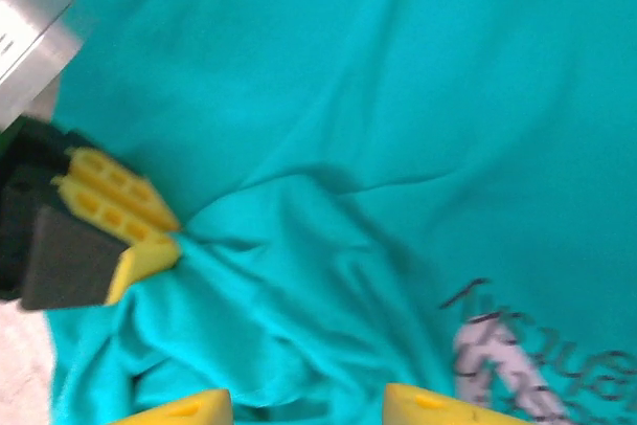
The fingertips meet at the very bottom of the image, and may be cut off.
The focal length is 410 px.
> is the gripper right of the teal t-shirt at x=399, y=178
Nope.
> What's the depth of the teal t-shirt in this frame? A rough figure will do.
Maybe 18 cm.
